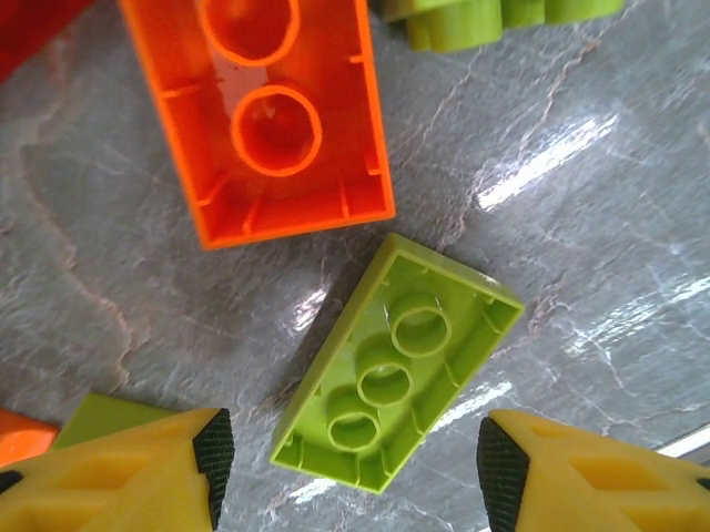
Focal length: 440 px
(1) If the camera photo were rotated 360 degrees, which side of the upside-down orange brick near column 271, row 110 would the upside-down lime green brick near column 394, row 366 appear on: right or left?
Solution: right
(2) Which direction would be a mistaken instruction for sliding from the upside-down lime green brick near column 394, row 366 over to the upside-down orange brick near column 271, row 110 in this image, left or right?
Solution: right
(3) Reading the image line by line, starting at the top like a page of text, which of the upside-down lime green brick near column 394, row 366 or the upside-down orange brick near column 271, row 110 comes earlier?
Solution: the upside-down orange brick
